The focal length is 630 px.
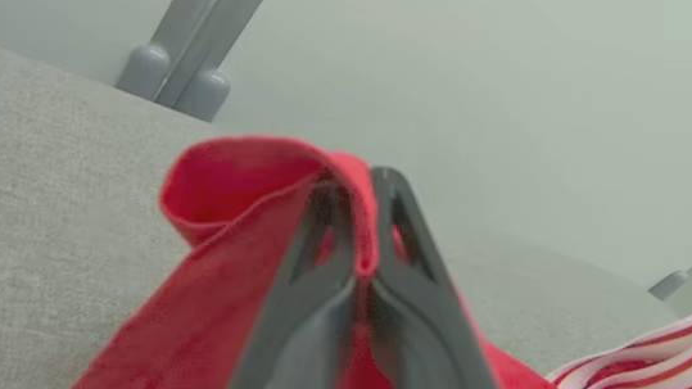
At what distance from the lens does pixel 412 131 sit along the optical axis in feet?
2.541

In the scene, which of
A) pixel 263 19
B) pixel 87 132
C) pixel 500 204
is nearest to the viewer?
pixel 87 132

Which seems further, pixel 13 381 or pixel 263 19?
pixel 263 19

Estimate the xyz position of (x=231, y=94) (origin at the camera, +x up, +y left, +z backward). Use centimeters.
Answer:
(11.1, 12.6, -69.0)

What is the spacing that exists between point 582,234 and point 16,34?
825 mm

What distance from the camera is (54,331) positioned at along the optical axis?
232 mm

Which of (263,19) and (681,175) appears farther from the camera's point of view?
(681,175)

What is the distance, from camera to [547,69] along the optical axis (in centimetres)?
74.1

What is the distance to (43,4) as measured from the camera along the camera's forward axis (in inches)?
22.65

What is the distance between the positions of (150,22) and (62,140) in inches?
13.54

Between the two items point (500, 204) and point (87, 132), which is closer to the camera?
point (87, 132)

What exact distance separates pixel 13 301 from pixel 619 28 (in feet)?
2.266

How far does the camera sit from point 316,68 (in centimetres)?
68.3

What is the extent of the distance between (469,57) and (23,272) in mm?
568

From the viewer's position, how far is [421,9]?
65.1 centimetres

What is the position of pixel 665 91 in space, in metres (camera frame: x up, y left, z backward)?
(0.132, -0.409, -0.801)

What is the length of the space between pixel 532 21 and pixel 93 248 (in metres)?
0.566

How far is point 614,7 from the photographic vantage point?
0.691 m

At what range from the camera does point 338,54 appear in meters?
0.675

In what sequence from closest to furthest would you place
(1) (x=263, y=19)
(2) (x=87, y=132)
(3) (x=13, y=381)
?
(3) (x=13, y=381) → (2) (x=87, y=132) → (1) (x=263, y=19)

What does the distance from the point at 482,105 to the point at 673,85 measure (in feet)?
0.839

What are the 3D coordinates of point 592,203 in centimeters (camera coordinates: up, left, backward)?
(-1.2, -36.6, -94.3)

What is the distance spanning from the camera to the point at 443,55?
70.0cm
